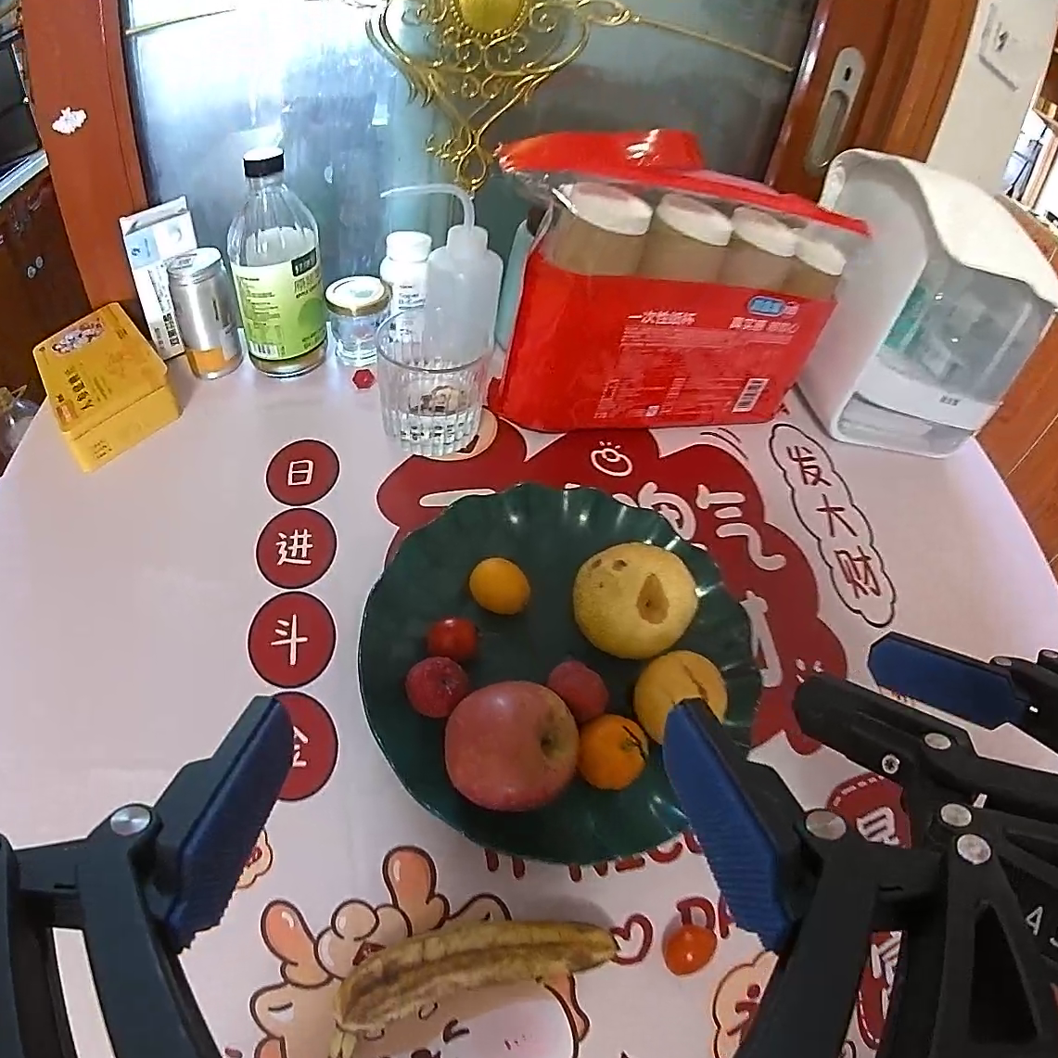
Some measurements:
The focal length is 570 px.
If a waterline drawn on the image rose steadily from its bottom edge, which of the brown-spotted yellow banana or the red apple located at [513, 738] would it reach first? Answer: the brown-spotted yellow banana
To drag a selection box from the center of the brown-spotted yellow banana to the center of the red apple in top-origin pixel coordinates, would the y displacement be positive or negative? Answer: negative
